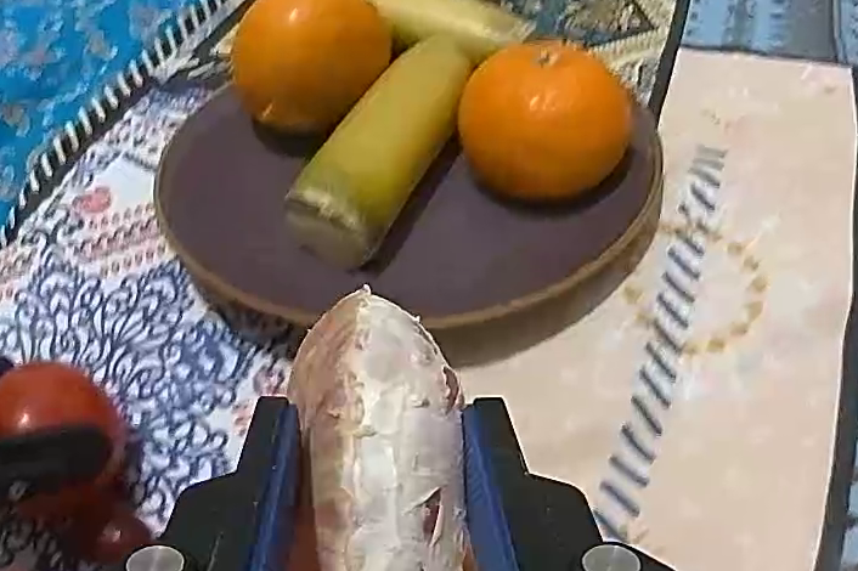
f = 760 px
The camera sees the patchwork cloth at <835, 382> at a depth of 0.205 m.
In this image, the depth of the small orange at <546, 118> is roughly 0.247 m.
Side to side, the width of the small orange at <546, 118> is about 0.062 m.
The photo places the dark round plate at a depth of 0.257 m.
